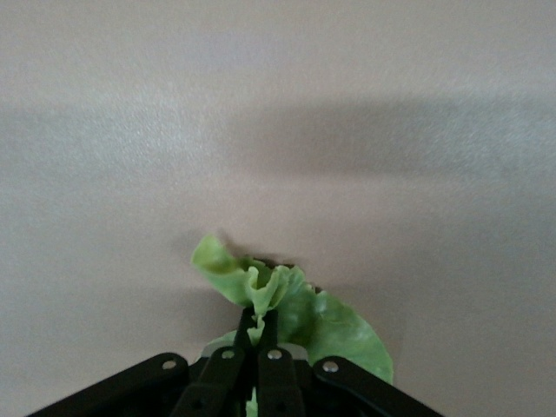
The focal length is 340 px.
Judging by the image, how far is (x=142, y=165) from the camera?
0.489 ft

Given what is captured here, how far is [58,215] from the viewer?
155 millimetres

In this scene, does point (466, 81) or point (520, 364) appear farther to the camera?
point (520, 364)

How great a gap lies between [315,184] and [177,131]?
0.211 ft

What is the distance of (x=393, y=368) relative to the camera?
16.7 centimetres

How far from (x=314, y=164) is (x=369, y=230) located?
3.9cm

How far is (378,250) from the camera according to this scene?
0.154 m

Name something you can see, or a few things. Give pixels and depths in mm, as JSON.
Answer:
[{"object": "lettuce", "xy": [334, 327], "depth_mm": 155}]

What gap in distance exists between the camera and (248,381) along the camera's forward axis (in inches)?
4.98

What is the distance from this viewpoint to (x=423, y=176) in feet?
0.480

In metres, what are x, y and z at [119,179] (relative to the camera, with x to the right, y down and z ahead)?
(-0.073, -0.015, 0.151)

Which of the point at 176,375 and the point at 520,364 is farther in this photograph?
the point at 520,364

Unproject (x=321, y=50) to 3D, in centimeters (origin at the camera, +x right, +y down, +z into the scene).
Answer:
(1.7, -6.6, 13.7)

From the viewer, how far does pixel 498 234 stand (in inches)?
5.93

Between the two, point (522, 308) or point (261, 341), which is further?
point (522, 308)

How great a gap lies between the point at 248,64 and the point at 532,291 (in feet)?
0.541

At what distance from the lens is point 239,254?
0.157 meters

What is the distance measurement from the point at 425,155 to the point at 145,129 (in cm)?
12.1
